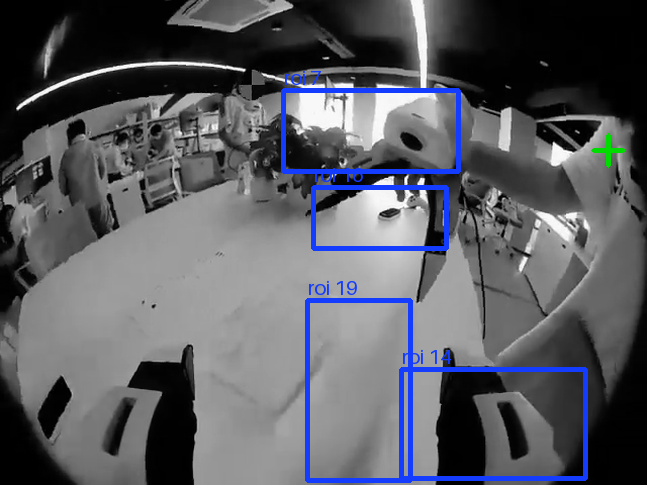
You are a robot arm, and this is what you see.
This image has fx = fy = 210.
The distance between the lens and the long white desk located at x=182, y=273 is 40.8 centimeters.
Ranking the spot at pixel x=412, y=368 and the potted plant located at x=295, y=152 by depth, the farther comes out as the potted plant located at x=295, y=152.
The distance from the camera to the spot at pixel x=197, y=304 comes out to 33.6 centimeters.
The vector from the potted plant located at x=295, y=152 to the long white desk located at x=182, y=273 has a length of 46.1 centimeters.
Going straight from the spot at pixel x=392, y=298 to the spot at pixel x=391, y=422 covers 24.2 centimeters.
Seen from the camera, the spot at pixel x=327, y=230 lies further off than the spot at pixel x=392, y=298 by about 23.7 centimeters.
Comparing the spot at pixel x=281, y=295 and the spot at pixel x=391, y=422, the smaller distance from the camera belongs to the spot at pixel x=391, y=422.
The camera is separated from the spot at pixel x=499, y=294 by 159.3 centimeters.
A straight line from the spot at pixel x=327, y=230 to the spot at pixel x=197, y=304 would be 41.2 centimeters long.
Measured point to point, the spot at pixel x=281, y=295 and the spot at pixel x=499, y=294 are 229.8 centimeters apart.
